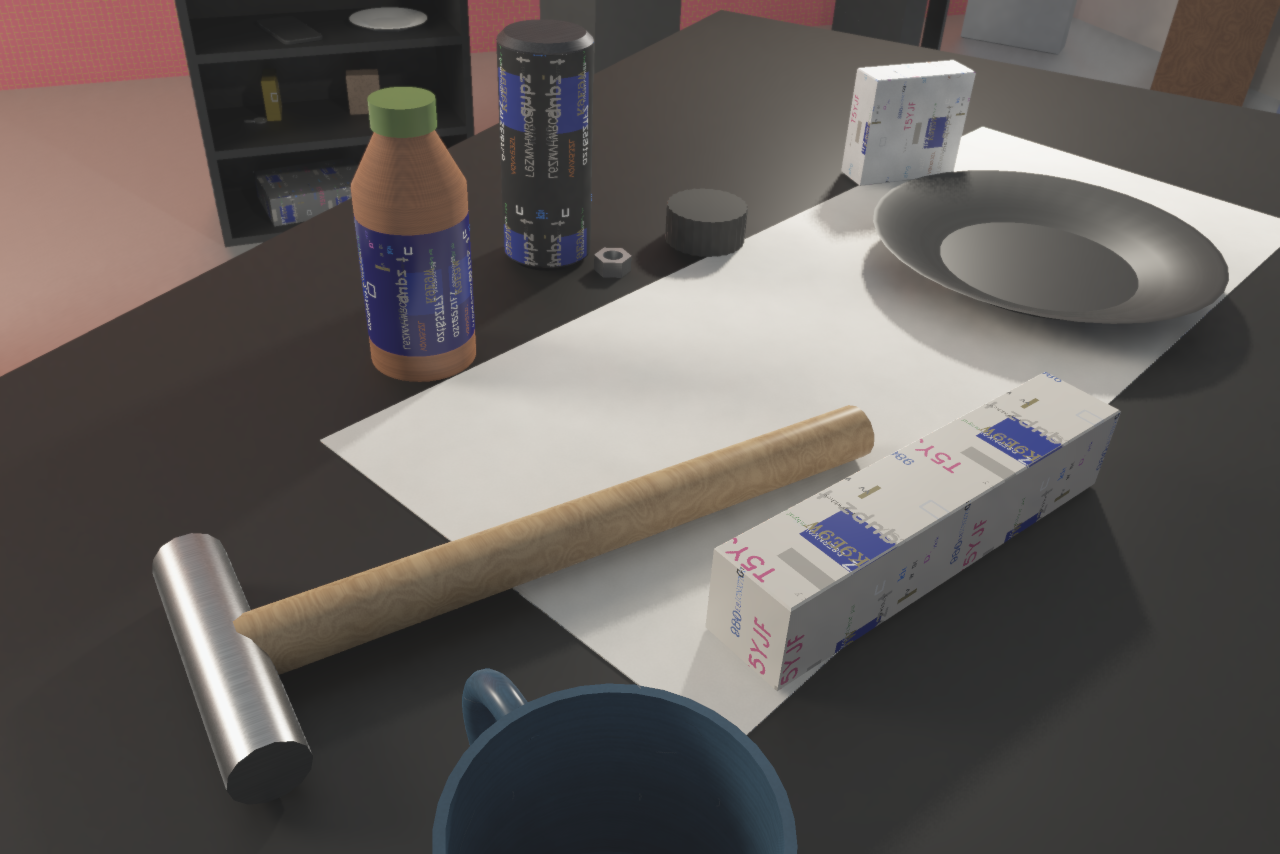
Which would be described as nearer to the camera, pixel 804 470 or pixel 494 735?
pixel 494 735

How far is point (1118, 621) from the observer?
1.405ft

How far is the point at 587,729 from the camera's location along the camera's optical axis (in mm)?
298

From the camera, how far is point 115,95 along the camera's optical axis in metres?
2.80

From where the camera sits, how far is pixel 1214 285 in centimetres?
62.1

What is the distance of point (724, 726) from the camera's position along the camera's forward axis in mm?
282

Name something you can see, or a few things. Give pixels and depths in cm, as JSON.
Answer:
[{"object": "mug", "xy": [606, 777], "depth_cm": 31.1}, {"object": "hammer", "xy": [435, 585], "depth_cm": 39.8}]

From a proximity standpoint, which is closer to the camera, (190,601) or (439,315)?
(190,601)

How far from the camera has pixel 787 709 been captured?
15.18 inches

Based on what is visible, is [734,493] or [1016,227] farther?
[1016,227]

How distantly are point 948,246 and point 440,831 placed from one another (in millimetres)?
538

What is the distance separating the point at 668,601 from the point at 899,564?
90 millimetres

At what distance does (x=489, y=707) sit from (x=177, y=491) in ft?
0.78

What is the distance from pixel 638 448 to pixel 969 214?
0.34 m

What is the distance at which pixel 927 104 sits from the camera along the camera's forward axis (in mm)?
749

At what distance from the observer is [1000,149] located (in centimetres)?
83.9

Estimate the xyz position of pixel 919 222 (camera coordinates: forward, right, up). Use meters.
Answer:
(0.697, 0.180, 0.132)

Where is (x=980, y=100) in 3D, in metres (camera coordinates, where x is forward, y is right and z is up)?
(0.934, 0.294, 0.282)
